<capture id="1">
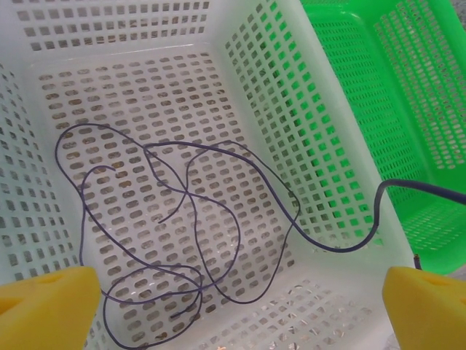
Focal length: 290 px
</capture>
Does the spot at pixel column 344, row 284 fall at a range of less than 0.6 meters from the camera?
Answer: Yes
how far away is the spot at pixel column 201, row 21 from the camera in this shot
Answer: It's 0.296 meters away.
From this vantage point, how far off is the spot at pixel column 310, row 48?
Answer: Approximately 0.242 meters.
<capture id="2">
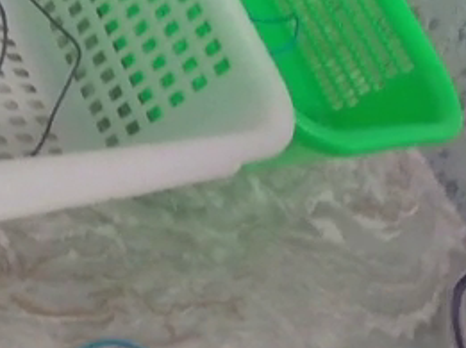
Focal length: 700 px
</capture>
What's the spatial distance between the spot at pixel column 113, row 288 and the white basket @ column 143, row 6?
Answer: Approximately 0.138 meters.
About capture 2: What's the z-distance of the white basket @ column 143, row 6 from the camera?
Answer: Roughly 0.343 meters.
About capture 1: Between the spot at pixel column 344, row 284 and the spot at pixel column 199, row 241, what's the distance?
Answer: Close to 0.137 meters.
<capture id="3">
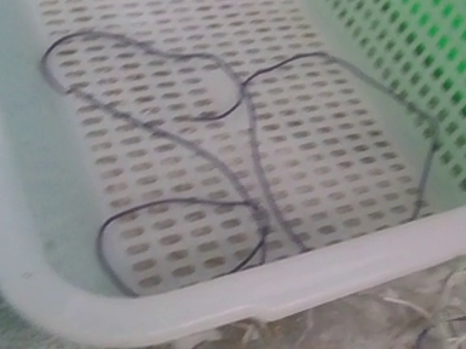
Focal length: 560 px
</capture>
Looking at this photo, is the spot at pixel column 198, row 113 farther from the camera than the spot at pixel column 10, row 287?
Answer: Yes
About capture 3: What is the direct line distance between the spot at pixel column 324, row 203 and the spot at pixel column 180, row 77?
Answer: Best guess: 0.119 meters.
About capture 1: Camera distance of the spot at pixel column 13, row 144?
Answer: 0.190 meters.
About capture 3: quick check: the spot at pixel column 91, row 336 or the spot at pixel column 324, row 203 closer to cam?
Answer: That's the spot at pixel column 91, row 336.
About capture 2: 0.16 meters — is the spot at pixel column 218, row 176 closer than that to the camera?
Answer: No
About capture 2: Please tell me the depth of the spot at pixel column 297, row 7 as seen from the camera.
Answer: Somewhere near 0.577 meters.
